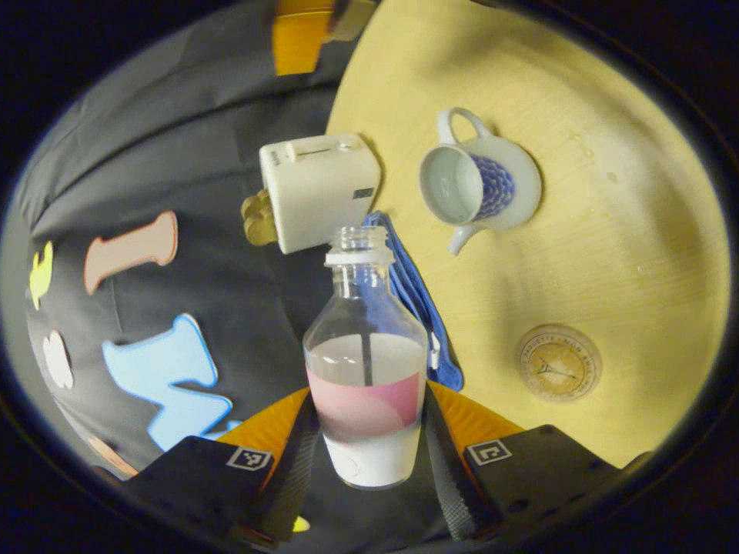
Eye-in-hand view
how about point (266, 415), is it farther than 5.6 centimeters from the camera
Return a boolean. true
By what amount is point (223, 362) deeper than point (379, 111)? 10.5 centimeters
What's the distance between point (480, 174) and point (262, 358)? 45.7 centimeters
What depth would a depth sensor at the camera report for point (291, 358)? 42.1 centimeters
